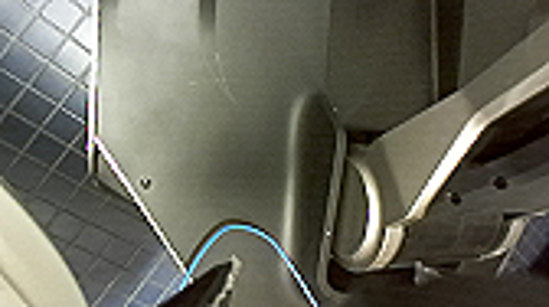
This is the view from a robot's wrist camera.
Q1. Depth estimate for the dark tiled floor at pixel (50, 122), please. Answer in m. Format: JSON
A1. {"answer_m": 0.498}

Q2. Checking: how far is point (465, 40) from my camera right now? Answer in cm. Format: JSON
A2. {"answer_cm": 37.8}

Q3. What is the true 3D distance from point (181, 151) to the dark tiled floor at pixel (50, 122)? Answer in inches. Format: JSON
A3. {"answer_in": 14.5}

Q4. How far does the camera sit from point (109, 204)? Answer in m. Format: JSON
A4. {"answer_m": 0.558}

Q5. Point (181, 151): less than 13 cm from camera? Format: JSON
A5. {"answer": false}

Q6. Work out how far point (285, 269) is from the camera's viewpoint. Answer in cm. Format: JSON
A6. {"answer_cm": 32.2}

